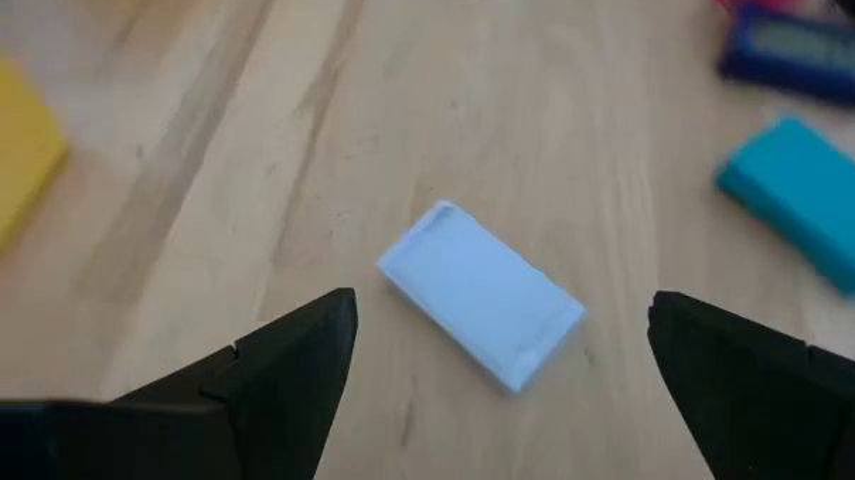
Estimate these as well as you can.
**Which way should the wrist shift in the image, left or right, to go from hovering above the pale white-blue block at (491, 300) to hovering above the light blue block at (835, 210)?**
right

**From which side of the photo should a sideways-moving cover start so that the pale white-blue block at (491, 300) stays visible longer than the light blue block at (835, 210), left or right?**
right

